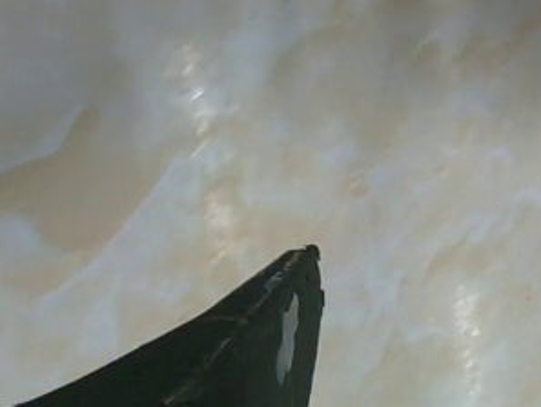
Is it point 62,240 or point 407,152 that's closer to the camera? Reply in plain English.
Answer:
That would be point 62,240.
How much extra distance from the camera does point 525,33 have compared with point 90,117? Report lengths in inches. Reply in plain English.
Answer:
Close to 2.6 inches.
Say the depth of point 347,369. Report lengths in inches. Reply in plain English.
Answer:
Point 347,369 sits about 9.8 inches away.
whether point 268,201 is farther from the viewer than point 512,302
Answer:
No.
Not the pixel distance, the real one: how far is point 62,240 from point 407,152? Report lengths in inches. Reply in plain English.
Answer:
About 4.0 inches apart.
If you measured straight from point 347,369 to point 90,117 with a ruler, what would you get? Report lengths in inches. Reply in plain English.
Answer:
About 4.5 inches apart.
